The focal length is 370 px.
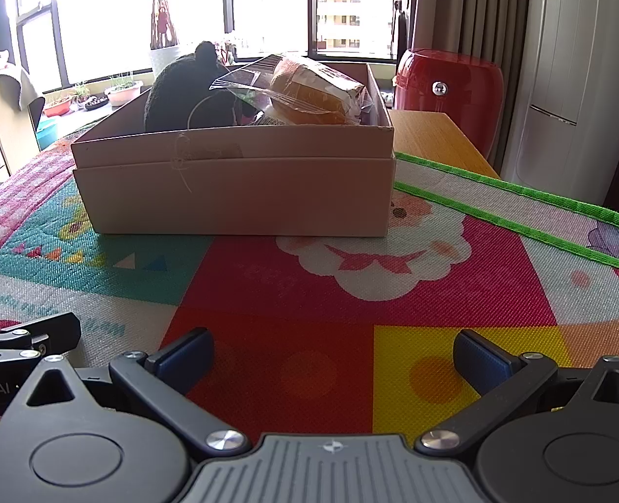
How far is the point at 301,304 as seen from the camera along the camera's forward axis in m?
0.176

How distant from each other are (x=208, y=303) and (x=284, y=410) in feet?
0.233

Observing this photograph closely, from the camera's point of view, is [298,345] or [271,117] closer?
[298,345]

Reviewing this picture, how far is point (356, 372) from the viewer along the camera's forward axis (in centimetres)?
14.5

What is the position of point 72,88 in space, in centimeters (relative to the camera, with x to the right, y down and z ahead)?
(-246.3, -164.0, 288.8)

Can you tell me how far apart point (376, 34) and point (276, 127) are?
2.872 meters

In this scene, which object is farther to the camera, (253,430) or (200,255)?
(200,255)

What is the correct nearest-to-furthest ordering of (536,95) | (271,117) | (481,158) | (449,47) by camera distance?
(271,117) < (481,158) < (536,95) < (449,47)

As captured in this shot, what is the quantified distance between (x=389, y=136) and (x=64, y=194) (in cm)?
28.5

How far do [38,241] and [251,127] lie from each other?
0.639 ft

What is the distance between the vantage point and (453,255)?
0.199 m

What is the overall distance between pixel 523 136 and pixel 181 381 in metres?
1.017

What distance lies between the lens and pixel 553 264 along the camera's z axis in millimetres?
186

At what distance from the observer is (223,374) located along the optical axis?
0.145 metres

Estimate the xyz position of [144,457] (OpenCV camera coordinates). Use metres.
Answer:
(-0.028, 0.035, 0.050)

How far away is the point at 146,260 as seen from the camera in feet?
0.677

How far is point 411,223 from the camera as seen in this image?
0.742 feet

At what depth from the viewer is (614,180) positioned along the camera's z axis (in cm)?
77.0

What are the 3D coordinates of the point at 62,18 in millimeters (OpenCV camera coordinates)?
(-2548, -2296, 2470)

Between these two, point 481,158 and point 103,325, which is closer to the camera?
point 103,325

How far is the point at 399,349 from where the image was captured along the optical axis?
6.01 inches

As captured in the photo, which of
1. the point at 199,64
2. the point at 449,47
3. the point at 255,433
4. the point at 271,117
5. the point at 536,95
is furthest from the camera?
the point at 449,47
